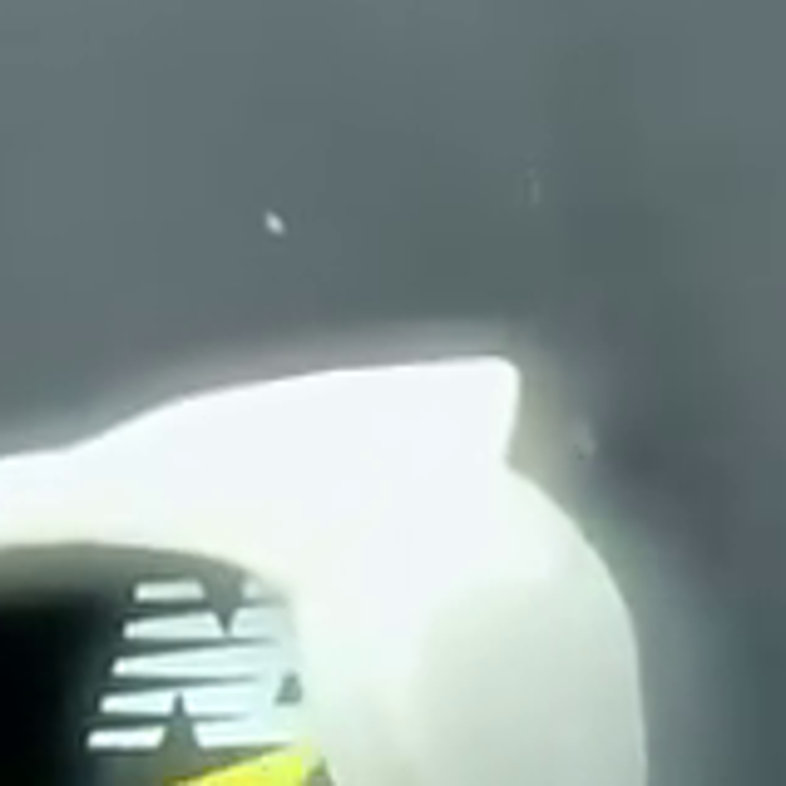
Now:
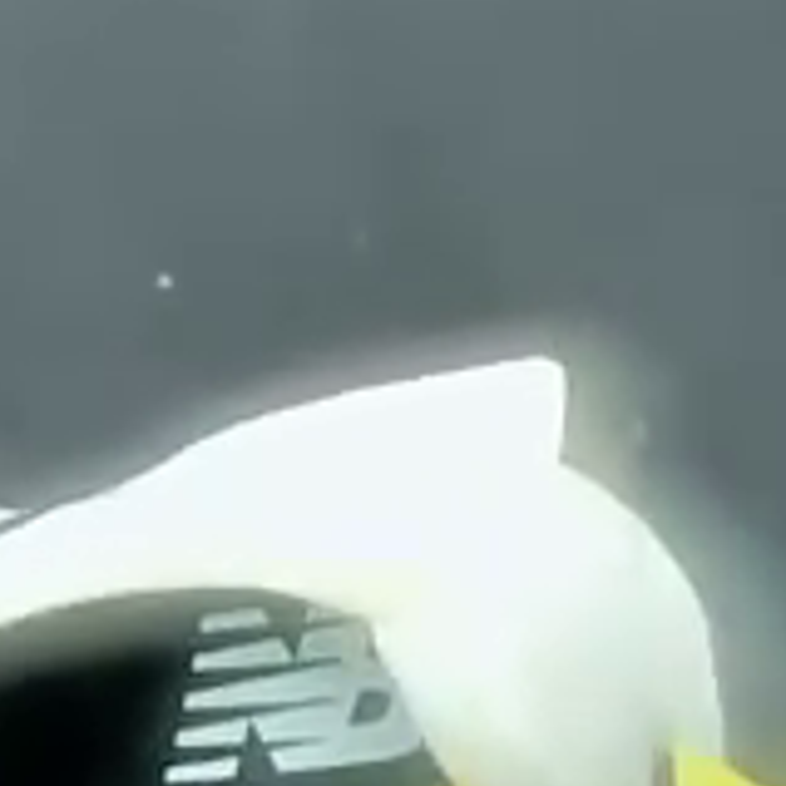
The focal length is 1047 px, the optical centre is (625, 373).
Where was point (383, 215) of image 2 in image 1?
[538, 180]
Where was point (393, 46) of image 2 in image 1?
out of view
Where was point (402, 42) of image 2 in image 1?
out of view
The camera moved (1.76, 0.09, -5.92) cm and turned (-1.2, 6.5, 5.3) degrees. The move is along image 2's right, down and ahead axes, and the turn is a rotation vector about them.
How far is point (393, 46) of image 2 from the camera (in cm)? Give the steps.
Match in image 1: out of view, so can't triangulate
Estimated depth ≈ 24.9 cm
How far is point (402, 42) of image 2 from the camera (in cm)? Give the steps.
Match in image 1: out of view, so can't triangulate
Estimated depth ≈ 24.9 cm
